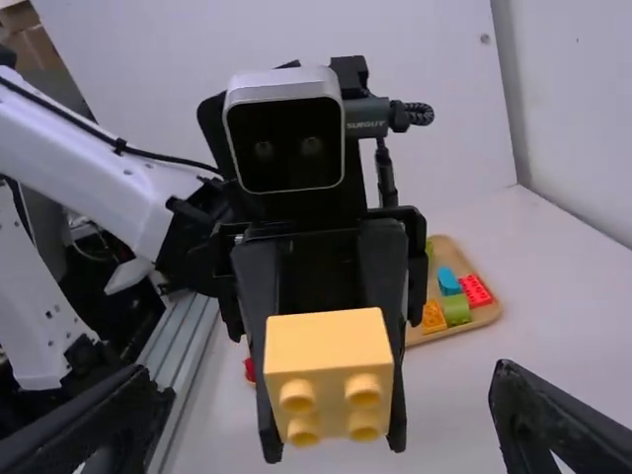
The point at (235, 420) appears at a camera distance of 51.5 cm.
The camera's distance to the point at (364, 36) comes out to 70.7 cm.
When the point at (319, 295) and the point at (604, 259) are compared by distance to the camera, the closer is the point at (319, 295).
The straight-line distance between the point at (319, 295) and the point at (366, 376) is 8.6 cm.
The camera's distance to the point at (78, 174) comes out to 26.0 cm.
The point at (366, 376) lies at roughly 9.5 cm from the camera.
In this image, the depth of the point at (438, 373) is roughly 47.1 cm.
